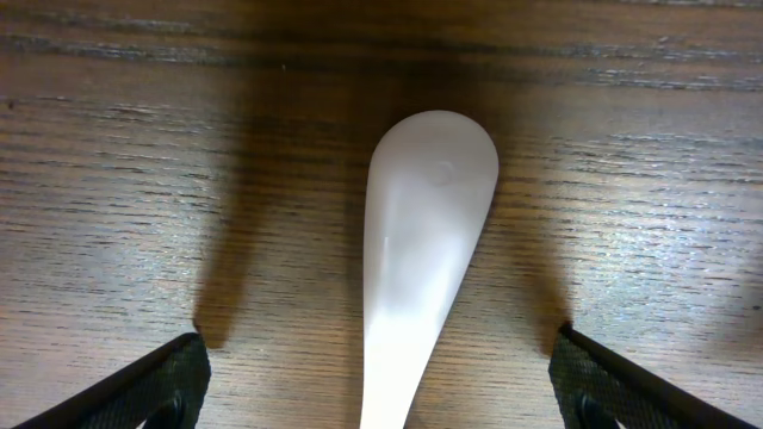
(1) For the tool to point directly at the spoon, does it move up or down in the camera picture?
Solution: Up.
(2) how much left or right till im lined up with the spoon
Solution: Right: 9 millimetres.
(3) How far is the spoon from me, looking through this camera?
Solution: ~64 millimetres.
